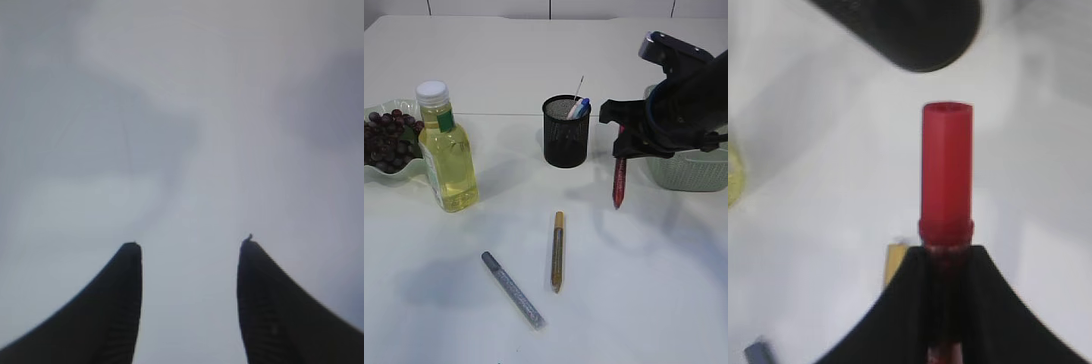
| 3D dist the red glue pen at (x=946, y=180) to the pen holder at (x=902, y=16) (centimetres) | 15 |
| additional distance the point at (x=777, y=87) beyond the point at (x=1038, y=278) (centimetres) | 11 |
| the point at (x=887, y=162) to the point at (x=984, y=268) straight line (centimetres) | 20 |
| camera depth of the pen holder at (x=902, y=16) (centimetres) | 23 |
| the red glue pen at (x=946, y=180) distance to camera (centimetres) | 10 |
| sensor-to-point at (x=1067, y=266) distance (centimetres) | 23 |
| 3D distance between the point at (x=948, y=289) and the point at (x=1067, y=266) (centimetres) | 15 |
